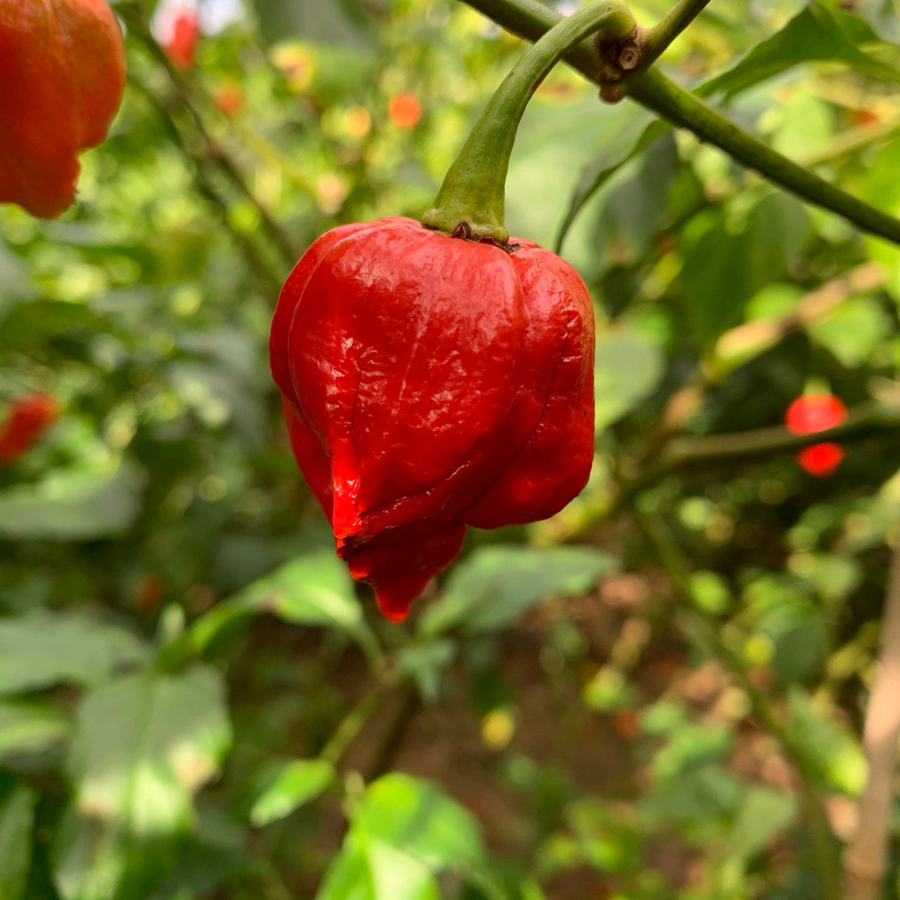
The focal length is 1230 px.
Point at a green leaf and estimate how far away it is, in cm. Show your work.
Pixel: (511, 585)
Edges: (423, 614), (608, 555)
Size in pixels = √((608 - 423)² + (614 - 555)²) = 194 px
True size ≈ 5.0 cm
Distance = focal length × true size / size in pixels = 1230 × 5.0 / 194 = 31.7 cm
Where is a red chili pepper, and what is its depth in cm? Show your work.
Pixel: (431, 391)
Edges: (401, 617), (434, 231)
Size in pixels = √((434 - 401)² + (617 - 231)²) = 387 px
True size ≈ 5.8 cm
Distance = focal length × true size / size in pixels = 1230 × 5.8 / 387 = 18.4 cm
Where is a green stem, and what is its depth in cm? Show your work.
Pixel: (351, 725)
Edges: (325, 761), (382, 685)
Size in pixels = √((382 - 325)² + (761 - 685)²) = 95 px
True size ≈ 2.4 cm
Distance = focal length × true size / size in pixels = 1230 × 2.4 / 95 = 31.1 cm
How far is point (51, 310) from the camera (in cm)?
30.1
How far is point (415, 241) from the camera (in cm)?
18.4
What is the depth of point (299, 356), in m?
0.186
